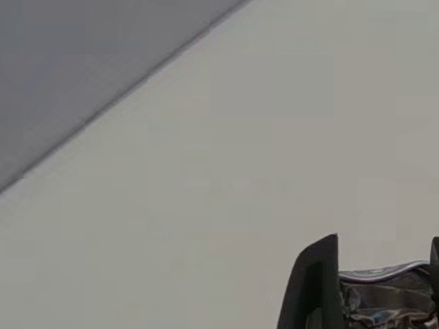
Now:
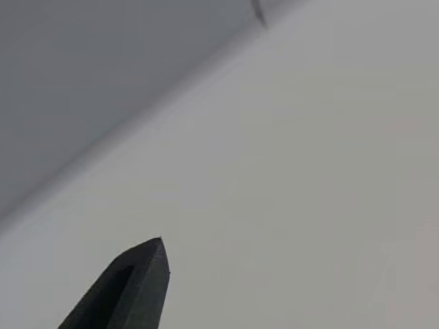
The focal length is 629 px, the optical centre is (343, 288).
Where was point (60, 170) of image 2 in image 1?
[168, 48]
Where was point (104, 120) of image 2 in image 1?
out of view
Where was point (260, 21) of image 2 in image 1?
out of view
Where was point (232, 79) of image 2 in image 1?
out of view
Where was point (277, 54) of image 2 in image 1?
out of view
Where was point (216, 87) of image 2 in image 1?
out of view
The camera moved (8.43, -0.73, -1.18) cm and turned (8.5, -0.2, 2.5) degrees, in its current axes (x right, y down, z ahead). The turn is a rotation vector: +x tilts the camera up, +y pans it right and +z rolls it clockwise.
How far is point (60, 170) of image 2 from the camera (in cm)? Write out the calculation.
Same point in image 1: (168, 48)
Lens distortion: small
With the camera's turn undone = (168, 48) rotated by (-8.5, 0.2, -2.5) degrees = (170, 157)
Disparity in x = 170 - 60 = 110 px
Pixels from centre = 170 - 343 = -173 px
Depth = (focal length × move right - pixels from centre × move ahead) / disparity = (629 × 8.43 - (-173) × (-1.18)) / 110 = (5302.47 - 204.14) / 110 = 5098.33 / 110 = 46.3 cm
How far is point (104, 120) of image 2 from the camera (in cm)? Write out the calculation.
Same point in image 1: out of view, so can't triangulate
Depth ≈ 45.5 cm
